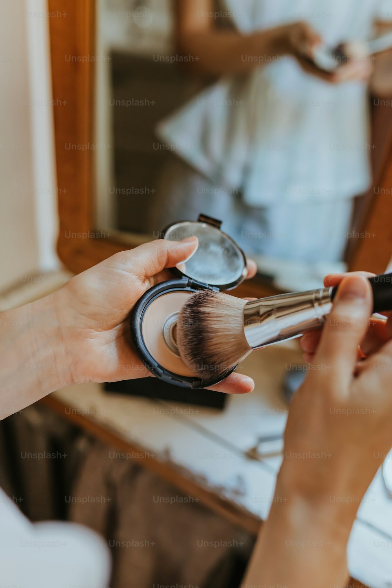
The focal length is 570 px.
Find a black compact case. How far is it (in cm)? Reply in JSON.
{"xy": [189, 279], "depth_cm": 35.8}
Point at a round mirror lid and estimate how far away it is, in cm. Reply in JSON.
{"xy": [209, 254], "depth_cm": 36.8}
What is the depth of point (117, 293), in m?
0.35
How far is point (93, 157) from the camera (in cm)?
46.8
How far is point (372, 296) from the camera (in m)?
0.26
